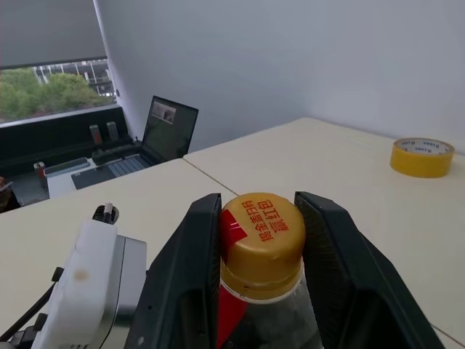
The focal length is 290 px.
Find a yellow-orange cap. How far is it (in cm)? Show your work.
Location: (262, 228)
Opposite edges: (262, 193), (262, 301)
Span in pixels = 301 − 193 = 108 px
Real span ≈ 3.3 cm
Distance = focal length × real span / span in pixels = 290 × 3.3 / 108 = 8.9 cm
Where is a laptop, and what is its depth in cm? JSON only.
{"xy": [171, 120], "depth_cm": 86.0}
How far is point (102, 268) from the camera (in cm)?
10.4
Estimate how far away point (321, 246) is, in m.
0.073
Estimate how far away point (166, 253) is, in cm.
6.7
